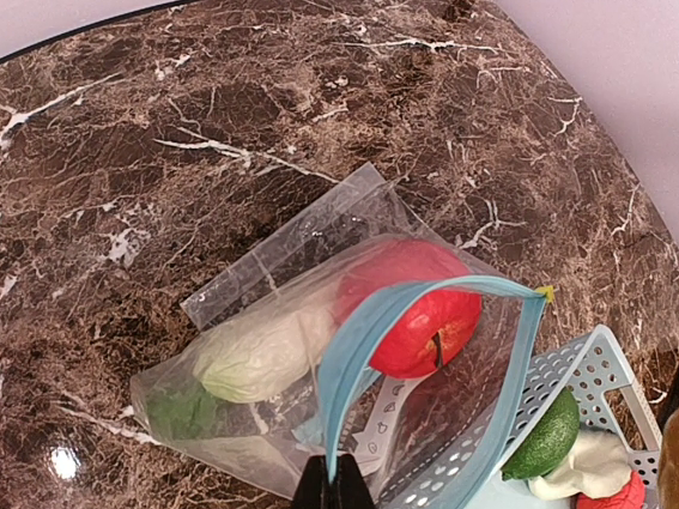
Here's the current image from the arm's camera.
At what distance from the camera does the white radish at x=259, y=353 appear, in mm? Answer in JSON. -> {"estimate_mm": 211}
What depth does the camera see the point at x=94, y=399 at, in mm? Answer in JSON. -> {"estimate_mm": 218}
More than 100 millimetres between the camera and the point at x=131, y=76? Answer in JSON. -> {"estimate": true}
The point at x=642, y=135 vs the point at x=271, y=466: is the first one farther from the camera? Answer in JSON. -> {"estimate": true}
How far does the point at x=271, y=466 sit from the white radish at x=259, y=353, in mm? Answer in JSON. -> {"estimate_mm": 86}
Checking: how far is the point at x=315, y=17 from my camera right now, in mm? Answer in JSON. -> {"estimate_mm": 420}
